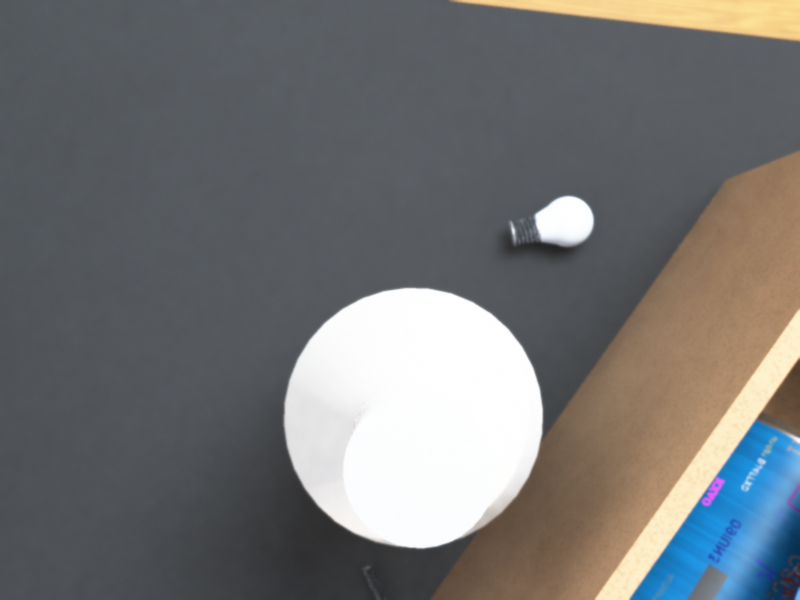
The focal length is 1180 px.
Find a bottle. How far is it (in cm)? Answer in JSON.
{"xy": [415, 435], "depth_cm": 23.3}
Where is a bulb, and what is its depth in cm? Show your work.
Position in the image: (555, 224)
Edge pixels: (509, 222), (592, 222)
Apparent size = 592 - 509 = 83 px
Actual size ≈ 3.6 cm
Distance from the camera = focal length × actual size / apparent size = 1180 × 3.6 / 83 = 51.2 cm
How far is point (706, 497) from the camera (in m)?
0.442
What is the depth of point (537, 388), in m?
0.346
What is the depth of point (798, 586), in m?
0.429
